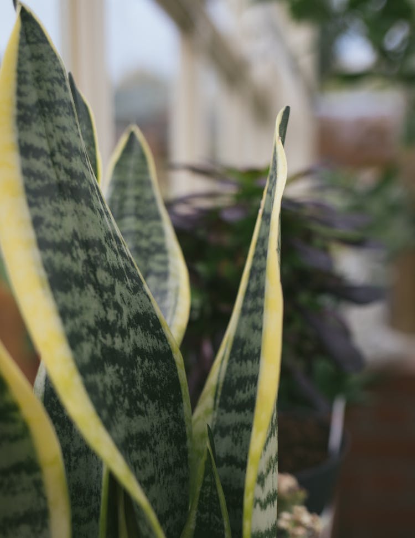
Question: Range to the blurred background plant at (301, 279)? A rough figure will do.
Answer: 897 mm

